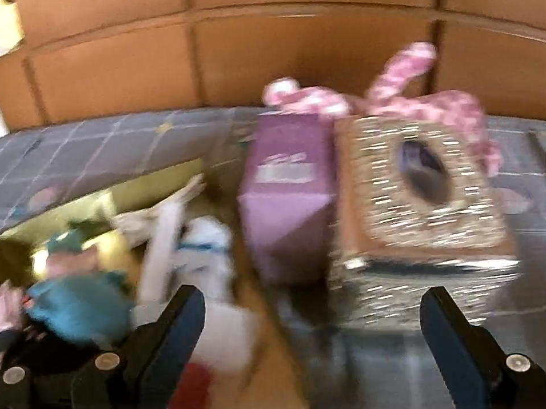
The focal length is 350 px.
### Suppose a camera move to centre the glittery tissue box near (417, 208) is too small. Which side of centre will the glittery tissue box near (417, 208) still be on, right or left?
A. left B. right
B

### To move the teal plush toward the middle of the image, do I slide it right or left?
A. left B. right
B

